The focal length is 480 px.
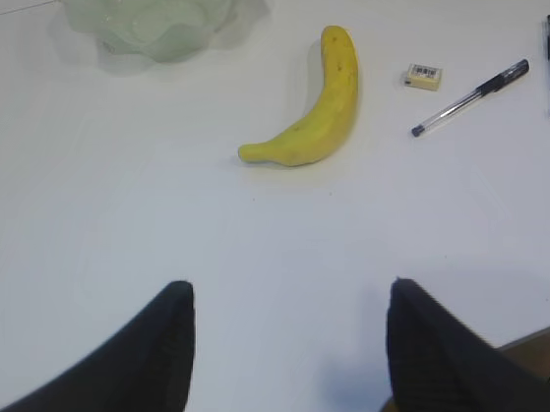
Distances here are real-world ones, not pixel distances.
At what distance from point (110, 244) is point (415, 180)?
10.28 inches

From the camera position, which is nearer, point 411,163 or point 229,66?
point 411,163

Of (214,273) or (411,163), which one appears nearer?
(214,273)

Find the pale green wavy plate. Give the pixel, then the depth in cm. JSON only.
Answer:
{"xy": [90, 2], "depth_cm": 58.3}

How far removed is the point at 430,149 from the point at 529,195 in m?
0.09

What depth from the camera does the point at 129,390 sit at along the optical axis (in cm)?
7.6

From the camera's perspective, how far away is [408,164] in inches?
16.71

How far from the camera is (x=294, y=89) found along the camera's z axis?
0.49 metres

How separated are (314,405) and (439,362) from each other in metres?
0.26

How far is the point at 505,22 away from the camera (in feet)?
1.72

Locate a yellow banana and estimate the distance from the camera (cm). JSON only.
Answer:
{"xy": [319, 106], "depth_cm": 42.5}

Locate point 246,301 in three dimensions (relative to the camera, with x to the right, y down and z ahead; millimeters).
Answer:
(-21, 71, 364)

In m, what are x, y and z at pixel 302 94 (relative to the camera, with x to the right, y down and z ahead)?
(0.028, -0.112, 0.483)

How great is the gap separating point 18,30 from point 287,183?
0.41 meters

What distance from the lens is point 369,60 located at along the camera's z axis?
0.51m

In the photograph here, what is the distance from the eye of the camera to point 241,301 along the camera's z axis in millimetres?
365

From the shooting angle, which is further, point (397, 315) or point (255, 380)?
point (255, 380)

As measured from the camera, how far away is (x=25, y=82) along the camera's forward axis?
0.53 metres

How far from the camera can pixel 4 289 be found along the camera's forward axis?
1.267ft

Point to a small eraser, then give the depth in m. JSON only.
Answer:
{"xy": [424, 76], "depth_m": 0.471}
